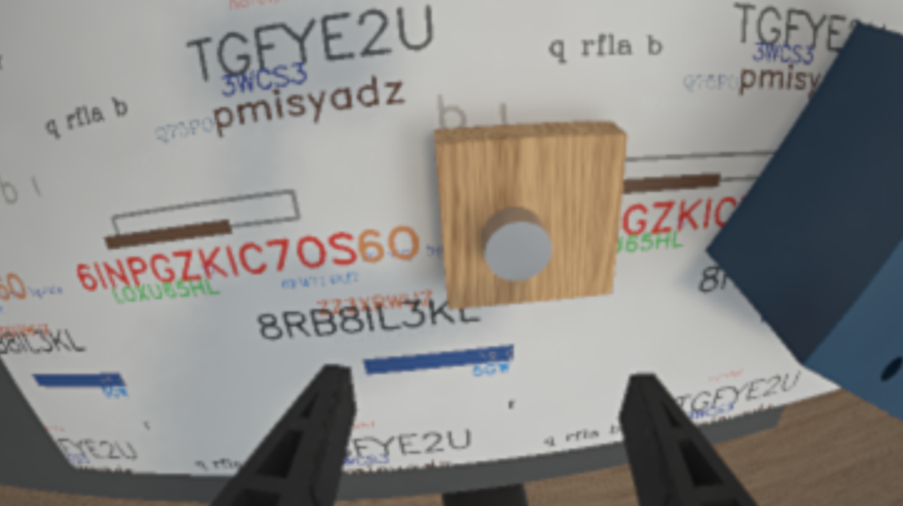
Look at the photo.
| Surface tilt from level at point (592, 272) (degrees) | 0 |
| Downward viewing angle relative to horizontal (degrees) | 60 |
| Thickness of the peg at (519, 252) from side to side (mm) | 21 |
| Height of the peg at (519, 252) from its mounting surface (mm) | 11 |
